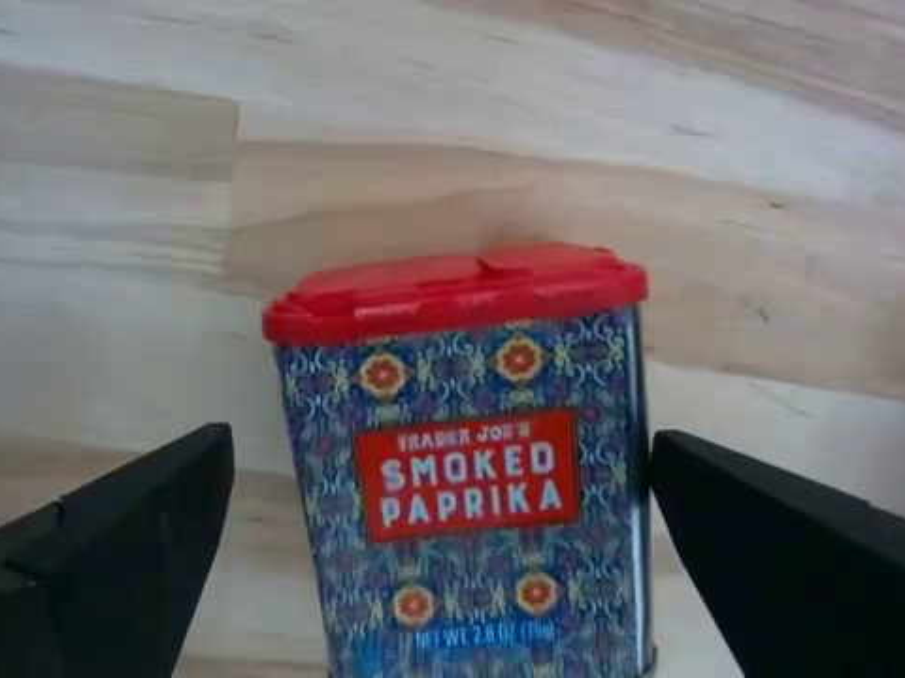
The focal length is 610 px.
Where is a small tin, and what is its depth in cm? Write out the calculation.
Location: (460, 358)
Edges: (295, 466), (646, 459)
Span in pixels = sqrt((646 - 295)^2 + (466 - 459)^2) = 351 px
Actual span ≈ 6.1 cm
Distance = focal length * actual span / span in pixels = 610 * 6.1 / 351 = 10.6 cm
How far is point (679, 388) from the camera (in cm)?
14.8
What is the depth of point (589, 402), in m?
0.102
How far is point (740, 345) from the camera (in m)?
0.145
